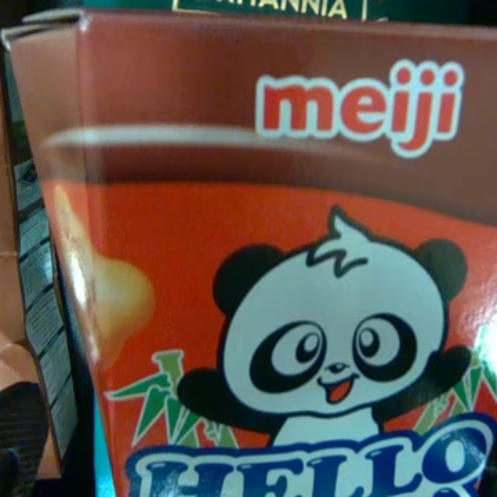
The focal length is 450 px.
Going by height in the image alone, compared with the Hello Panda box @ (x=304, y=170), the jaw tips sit lower.
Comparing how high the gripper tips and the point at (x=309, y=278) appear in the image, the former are lower.
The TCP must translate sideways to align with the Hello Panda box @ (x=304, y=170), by 8 millimetres to the right.
